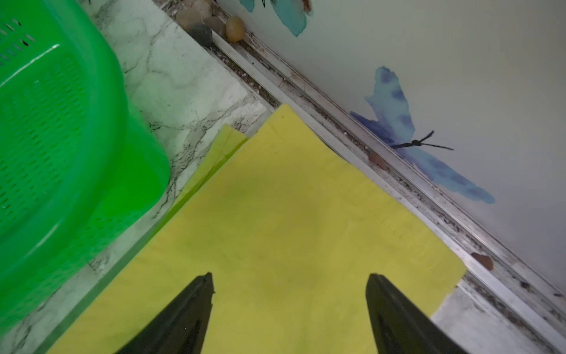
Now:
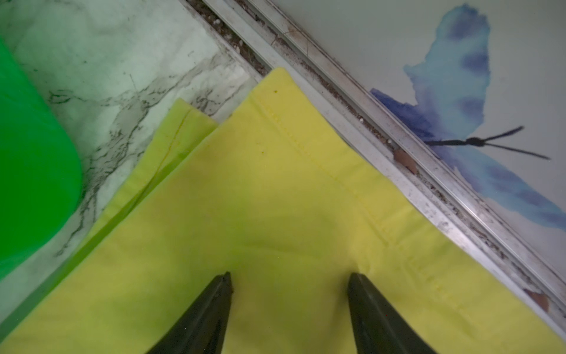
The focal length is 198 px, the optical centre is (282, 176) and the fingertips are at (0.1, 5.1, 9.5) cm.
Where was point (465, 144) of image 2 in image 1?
[412, 145]
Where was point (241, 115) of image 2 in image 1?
[263, 132]
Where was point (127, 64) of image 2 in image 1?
[193, 105]
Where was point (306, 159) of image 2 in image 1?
[300, 158]
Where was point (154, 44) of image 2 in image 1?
[209, 93]
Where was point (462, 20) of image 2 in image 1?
[384, 73]
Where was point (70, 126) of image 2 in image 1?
[161, 142]
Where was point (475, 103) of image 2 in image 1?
[407, 118]
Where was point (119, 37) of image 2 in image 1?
[189, 90]
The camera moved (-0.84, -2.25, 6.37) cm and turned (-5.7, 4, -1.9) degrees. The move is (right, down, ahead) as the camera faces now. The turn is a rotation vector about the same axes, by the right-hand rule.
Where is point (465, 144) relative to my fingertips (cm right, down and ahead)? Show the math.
In image 1: (412, 145)
Lens distortion: small
With the camera's turn undone = (412, 145) rotated by (5.7, -4, 1.9) degrees = (397, 130)
Shift in x = 397 - 465 = -68 px
Pixels from centre = 397 - 282 = 115 px
Depth = (focal length * move right - pixels from centre * move ahead) / shift = (198 * (-0.84) - 115 * 6.37) / (-68) = (-166.32 - 732.55) / (-68) = -898.87 / (-68) = 13.2 cm
Right of the camera: about 12.2 cm
Down from the camera: about -1.9 cm
From the fingertips = (right, down, depth) - fingertips = (12.2, -1.9, 13.2) - (0.1, 5.1, 9.5) = (12.1, -7.0, 3.7) cm
Would closing now pinch that exact spot? no
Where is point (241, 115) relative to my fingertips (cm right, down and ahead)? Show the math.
In image 1: (263, 132)
Lens distortion: small
With the camera's turn undone = (263, 132) rotated by (5.7, -4, 1.9) degrees = (250, 109)
Shift in x = 250 - 241 = 9 px, too small to triangulate
Depth: about 10.7 cm
Right of the camera: about -2.2 cm
Down from the camera: about -3.0 cm
From the fingertips = (right, down, depth) - fingertips = (-2.2, -3.0, 10.7) - (0.1, 5.1, 9.5) = (-2.3, -8.1, 1.2) cm
Would closing now pinch that exact spot? no
